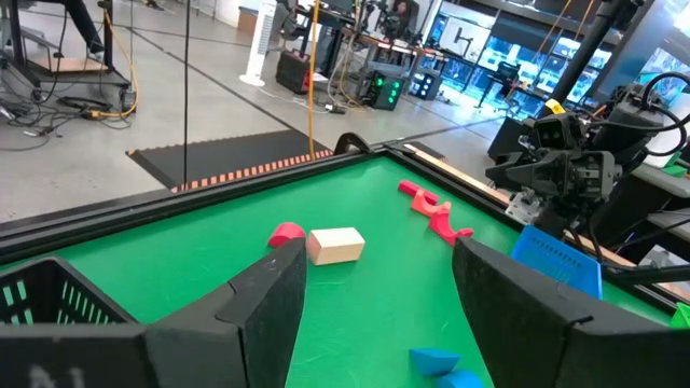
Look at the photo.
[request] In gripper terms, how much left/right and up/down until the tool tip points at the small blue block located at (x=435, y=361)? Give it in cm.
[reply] 6.6 cm right and 18.4 cm down.
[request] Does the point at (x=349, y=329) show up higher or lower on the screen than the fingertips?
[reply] Lower.
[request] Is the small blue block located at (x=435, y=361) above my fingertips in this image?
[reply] No.
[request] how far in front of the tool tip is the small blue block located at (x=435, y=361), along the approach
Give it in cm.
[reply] 14.1 cm.
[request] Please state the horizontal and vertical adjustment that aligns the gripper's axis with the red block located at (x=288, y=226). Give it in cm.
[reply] 7.9 cm left and 11.4 cm down.
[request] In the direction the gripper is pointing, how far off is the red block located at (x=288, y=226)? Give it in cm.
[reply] 26.9 cm.
